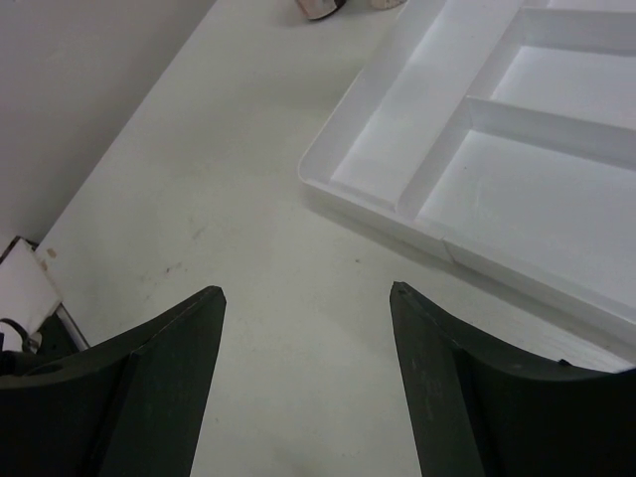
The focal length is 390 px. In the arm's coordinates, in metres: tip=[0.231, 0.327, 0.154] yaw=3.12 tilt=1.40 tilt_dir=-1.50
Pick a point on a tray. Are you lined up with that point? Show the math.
Tray: at (518, 149)
Going straight down, the gripper lands at: (409, 360)
Error right in the image ≈ 0.096 m
Error up in the image ≈ 0.131 m
Image right, in the arm's axes = (cos(yaw), sin(yaw)) = (cos(3.12), sin(3.12)) = (-1.000, 0.022)
Image up, in the arm's axes = (-sin(yaw), cos(yaw)) = (-0.022, -1.000)
Move = error right · image right + error up · image up = 0.096 · (-1.000, 0.022) + 0.131 · (-0.022, -1.000) = (-0.099, -0.129) m
New position = tip + move = (0.231, 0.327) + (-0.099, -0.129) = (0.132, 0.198) m
Distance to move = √((-0.099)² + (-0.129)²) = 0.163 m
Lined up (within 0.02 m)? 0.163 ≥ 0.02, so no
